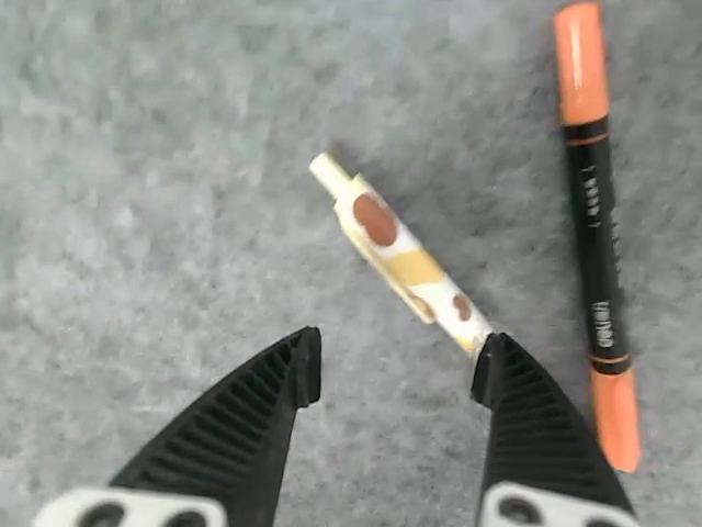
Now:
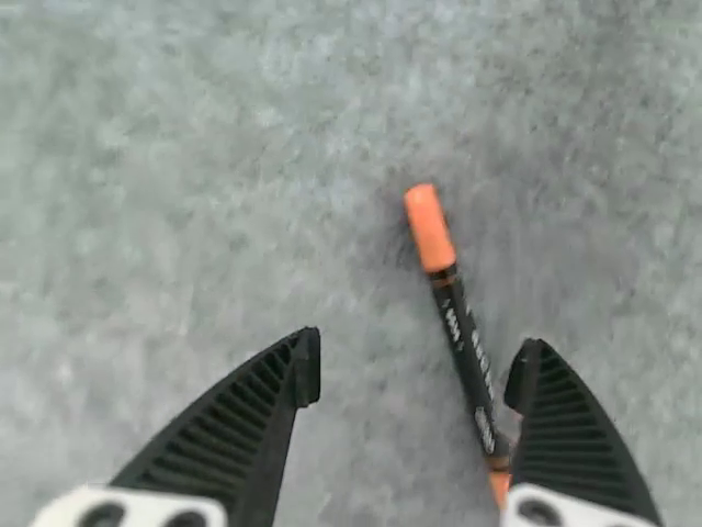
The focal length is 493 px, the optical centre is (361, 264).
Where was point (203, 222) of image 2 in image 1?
[282, 43]
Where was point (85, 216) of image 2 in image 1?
[140, 27]
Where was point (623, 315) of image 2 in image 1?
out of view
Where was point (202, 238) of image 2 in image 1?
[280, 65]
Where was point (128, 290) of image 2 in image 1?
[193, 126]
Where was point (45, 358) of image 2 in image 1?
[101, 200]
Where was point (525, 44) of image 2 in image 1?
out of view
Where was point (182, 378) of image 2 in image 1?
[253, 236]
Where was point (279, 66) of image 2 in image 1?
out of view
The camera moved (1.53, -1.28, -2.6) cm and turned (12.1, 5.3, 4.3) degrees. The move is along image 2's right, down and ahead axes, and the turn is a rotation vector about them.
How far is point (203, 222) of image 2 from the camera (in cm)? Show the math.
In image 1: (282, 43)
Lens distortion: small
Without the rotation = (282, 43) rotated by (-12.1, -5.3, -4.3) degrees = (229, 163)
Parallax in y = 163 - 222 = -59 px
Pixels from centre = 163 - 264 = -101 px
Depth = (focal length · move down - pixels from centre · move ahead) / parallax = (493 · (-1.28) - (-101) · (-2.6)) / (-59) = (-631.04 - 262.6) / (-59) = -893.64 / (-59) = 15.1 cm
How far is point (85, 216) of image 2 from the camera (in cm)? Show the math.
In image 1: (140, 27)
Lens distortion: small
Without the rotation = (140, 27) rotated by (-12.1, -5.3, -4.3) degrees = (88, 155)
Parallax in y = 155 - 216 = -61 px
Pixels from centre = 155 - 264 = -109 px
Depth = (focal length · move down - pixels from centre · move ahead) / parallax = (493 · (-1.28) - (-109) · (-2.6)) / (-61) = (-631.04 - 283.4) / (-61) = -914.44 / (-61) = 15.0 cm
